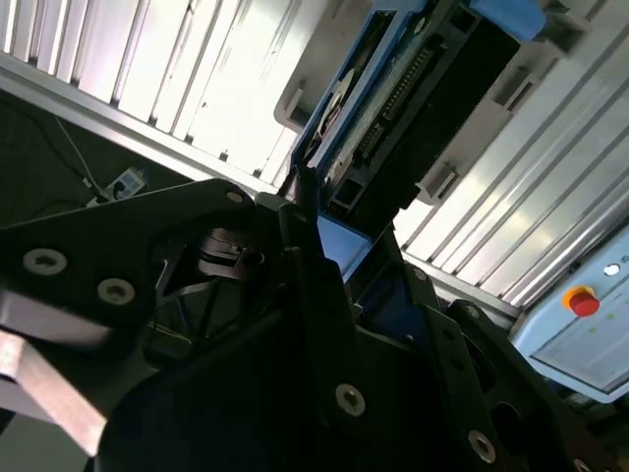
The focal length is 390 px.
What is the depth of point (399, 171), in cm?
11.4
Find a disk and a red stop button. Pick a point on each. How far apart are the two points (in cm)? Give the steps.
Disk: pixel (404, 97), depth ≈ 10.6 cm
Red stop button: pixel (581, 299), depth ≈ 46.0 cm
Offset across the image ≈ 31.7 cm
Depth offset = 46.0 − 10.6 = 35.4 cm
Total distance = √(offset across the image² + depth offset²) = √(31.7² + 35.4²) = 47.5 cm
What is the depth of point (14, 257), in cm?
6.2
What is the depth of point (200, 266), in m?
0.10
